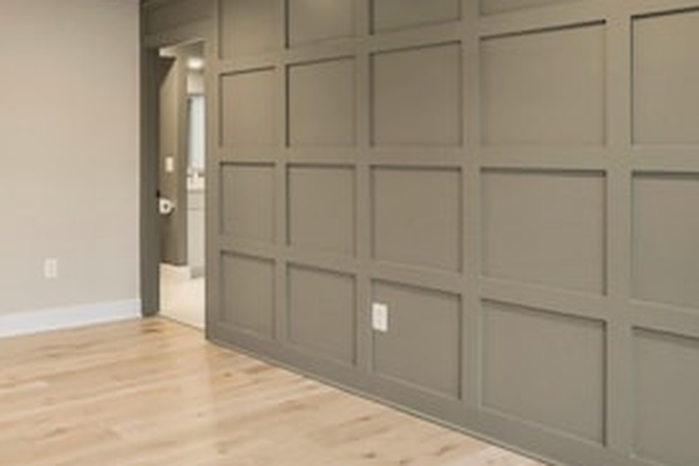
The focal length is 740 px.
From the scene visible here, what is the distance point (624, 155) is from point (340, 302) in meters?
1.72

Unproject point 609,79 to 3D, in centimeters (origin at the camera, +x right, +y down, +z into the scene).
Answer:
(97, -62, 317)

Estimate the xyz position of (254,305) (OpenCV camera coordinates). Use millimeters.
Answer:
(-632, 452, 4810)

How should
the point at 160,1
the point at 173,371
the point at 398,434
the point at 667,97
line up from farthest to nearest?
the point at 160,1 > the point at 173,371 > the point at 398,434 > the point at 667,97

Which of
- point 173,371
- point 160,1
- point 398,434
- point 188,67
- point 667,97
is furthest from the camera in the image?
point 188,67

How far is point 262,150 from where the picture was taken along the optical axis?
15.1ft

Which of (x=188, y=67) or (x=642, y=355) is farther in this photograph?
(x=188, y=67)

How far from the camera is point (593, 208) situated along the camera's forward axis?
328cm

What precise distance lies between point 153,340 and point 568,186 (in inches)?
116

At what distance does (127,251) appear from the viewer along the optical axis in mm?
5567

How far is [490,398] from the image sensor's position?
3695mm

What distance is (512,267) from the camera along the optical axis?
3550 millimetres

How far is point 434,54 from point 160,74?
2674mm

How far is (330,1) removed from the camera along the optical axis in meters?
4.13

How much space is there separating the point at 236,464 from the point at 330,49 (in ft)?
7.29

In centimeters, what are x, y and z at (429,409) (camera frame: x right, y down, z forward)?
(34, 84, 392)

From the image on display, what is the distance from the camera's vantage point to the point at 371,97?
399 cm

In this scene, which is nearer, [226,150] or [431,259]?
[431,259]

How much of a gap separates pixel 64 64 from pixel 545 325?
11.8 ft

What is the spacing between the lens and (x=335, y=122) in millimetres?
4189

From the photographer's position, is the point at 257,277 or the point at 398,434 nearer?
the point at 398,434

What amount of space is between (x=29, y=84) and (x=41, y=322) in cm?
172

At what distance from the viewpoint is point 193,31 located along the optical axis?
499cm
